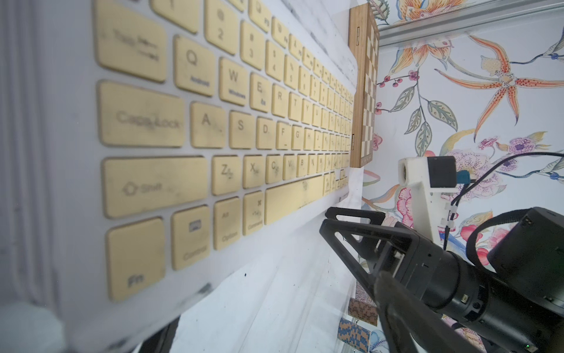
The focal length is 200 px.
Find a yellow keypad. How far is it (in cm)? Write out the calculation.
Location: (213, 128)
Edges: (190, 124), (226, 125)
Span in the image = √((226 − 190)² + (125 − 124)²) = 36 px
Real span ≈ 1.3 cm
Distance = focal length × real span ÷ span in the image = 200 × 1.3 ÷ 36 = 7.2 cm
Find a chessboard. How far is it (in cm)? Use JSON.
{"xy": [364, 91], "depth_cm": 32.3}
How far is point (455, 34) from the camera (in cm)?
46.5
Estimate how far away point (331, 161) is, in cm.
18.1
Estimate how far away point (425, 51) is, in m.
0.50
